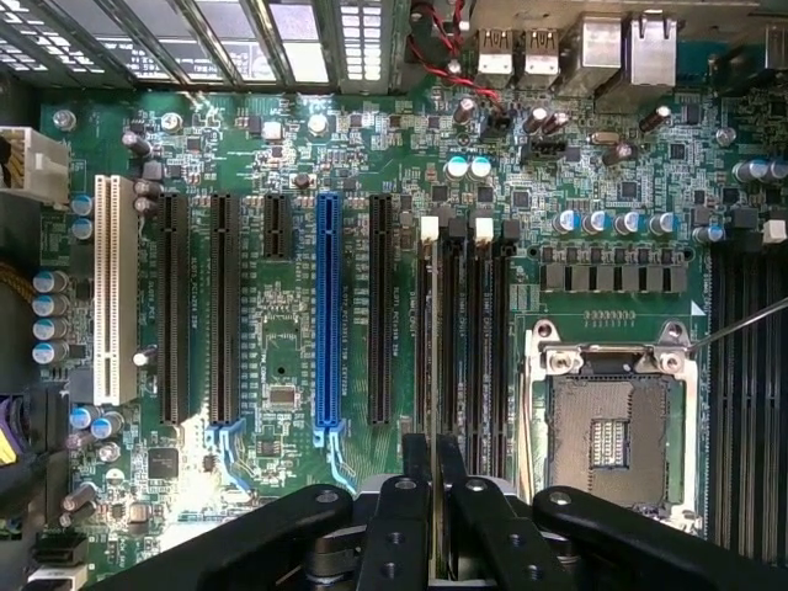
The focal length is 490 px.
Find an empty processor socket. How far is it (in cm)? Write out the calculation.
Location: (610, 432)
Opposite edges: (533, 421), (696, 425)
Span in pixels = √((696 − 533)² + (425 − 421)²) = 163 px
True span ≈ 7.0 cm
Depth = focal length × true span ÷ span in pixels = 490 × 7.0 ÷ 163 = 21.0 cm
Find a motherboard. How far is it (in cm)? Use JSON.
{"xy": [297, 358], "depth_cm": 19.7}
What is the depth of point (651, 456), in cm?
20.1
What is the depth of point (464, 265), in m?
0.197
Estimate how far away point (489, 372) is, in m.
0.197
